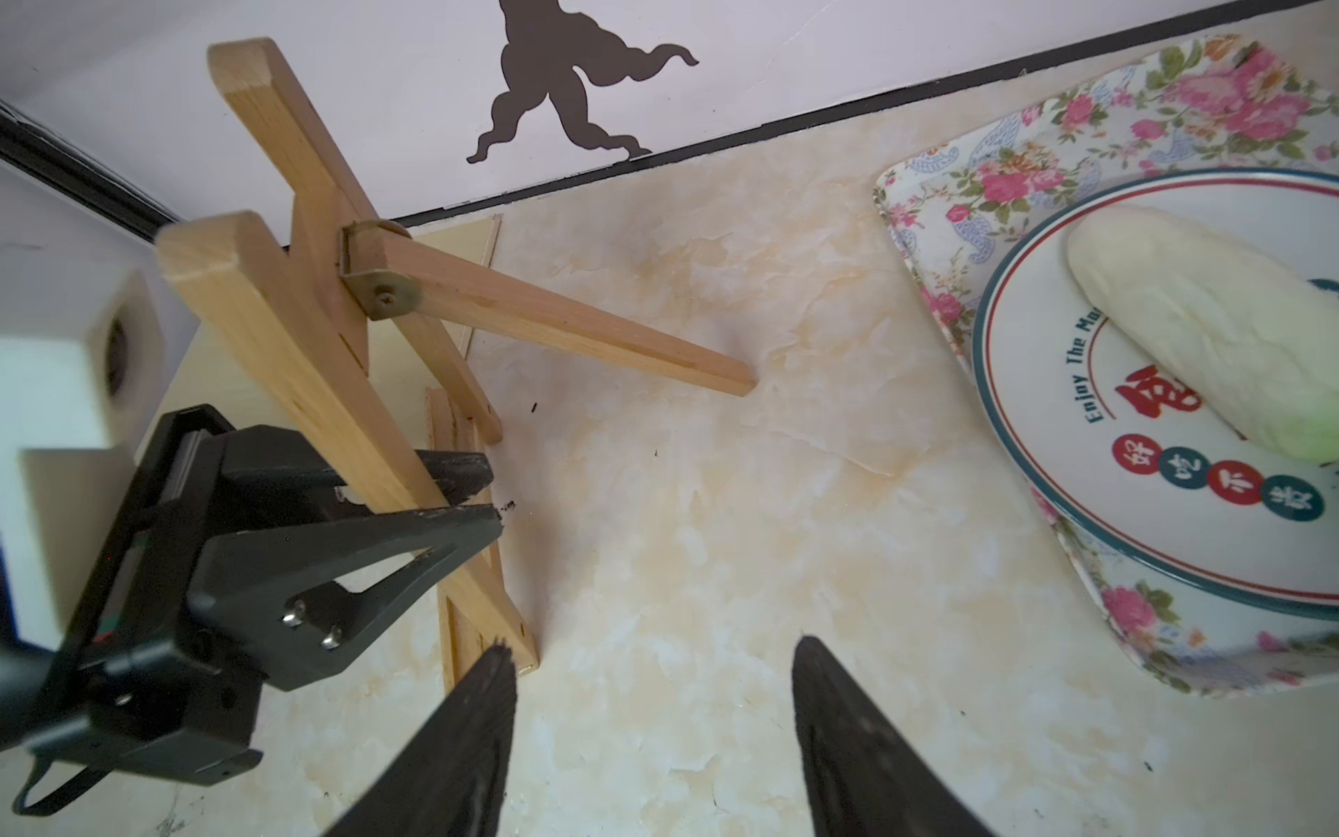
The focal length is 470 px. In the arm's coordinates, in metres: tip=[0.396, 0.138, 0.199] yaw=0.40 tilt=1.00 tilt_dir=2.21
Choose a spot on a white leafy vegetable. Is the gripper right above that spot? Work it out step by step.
White leafy vegetable: pixel (1155, 254)
Where the gripper would land: (777, 674)
Gap right in the image ≈ 0.198 m
Gap up in the image ≈ 0.161 m
Image right, in the arm's axes = (cos(yaw), sin(yaw)) = (cos(0.40), sin(0.40)) = (0.921, 0.389)
Image up, in the arm's axes = (-sin(yaw), cos(yaw)) = (-0.389, 0.921)
Move = gap right · image right + gap up · image up = 0.198 · (0.921, 0.389) + 0.161 · (-0.389, 0.921) = (0.120, 0.225) m
Target = tip + move = (0.396, 0.138) + (0.120, 0.225) = (0.516, 0.363) m
Length of the move = √(0.120² + 0.225²) = 0.255 m
Lined up (within 0.02 m)? 0.255 ≥ 0.02, so no
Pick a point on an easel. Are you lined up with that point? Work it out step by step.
Easel: pixel (290, 306)
Where the gripper would land: (777, 674)
Gap right in the image ≈ -0.076 m
Gap up in the image ≈ 0.072 m
Image right, in the arm's axes = (cos(yaw), sin(yaw)) = (cos(0.40), sin(0.40)) = (0.921, 0.389)
Image up, in the arm's axes = (-sin(yaw), cos(yaw)) = (-0.389, 0.921)
Move = gap right · image right + gap up · image up = -0.076 · (0.921, 0.389) + 0.072 · (-0.389, 0.921) = (-0.098, 0.037) m
Target = tip + move = (0.396, 0.138) + (-0.098, 0.037) = (0.298, 0.175) m
Length of the move = √((-0.098)² + 0.037²) = 0.105 m
Lined up (within 0.02 m)? 0.105 ≥ 0.02, so no
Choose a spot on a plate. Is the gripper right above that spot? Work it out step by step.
Plate: pixel (1039, 356)
Where the gripper would land: (777, 674)
Gap right in the image ≈ 0.157 m
Gap up in the image ≈ 0.141 m
Image right, in the arm's axes = (cos(yaw), sin(yaw)) = (cos(0.40), sin(0.40)) = (0.921, 0.389)
Image up, in the arm's axes = (-sin(yaw), cos(yaw)) = (-0.389, 0.921)
Move = gap right · image right + gap up · image up = 0.157 · (0.921, 0.389) + 0.141 · (-0.389, 0.921) = (0.090, 0.191) m
Target = tip + move = (0.396, 0.138) + (0.090, 0.191) = (0.486, 0.329) m
Length of the move = √(0.090² + 0.191²) = 0.211 m
Lined up (within 0.02 m)? 0.211 ≥ 0.02, so no
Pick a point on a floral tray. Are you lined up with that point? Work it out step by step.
Floral tray: pixel (1206, 106)
Where the gripper would land: (777, 674)
Gap right in the image ≈ 0.288 m
Gap up in the image ≈ 0.280 m
Image right, in the arm's axes = (cos(yaw), sin(yaw)) = (cos(0.40), sin(0.40)) = (0.921, 0.389)
Image up, in the arm's axes = (-sin(yaw), cos(yaw)) = (-0.389, 0.921)
Move = gap right · image right + gap up · image up = 0.288 · (0.921, 0.389) + 0.280 · (-0.389, 0.921) = (0.156, 0.370) m
Target = tip + move = (0.396, 0.138) + (0.156, 0.370) = (0.552, 0.508) m
Length of the move = √(0.156² + 0.370²) = 0.402 m
Lined up (within 0.02 m)? 0.402 ≥ 0.02, so no
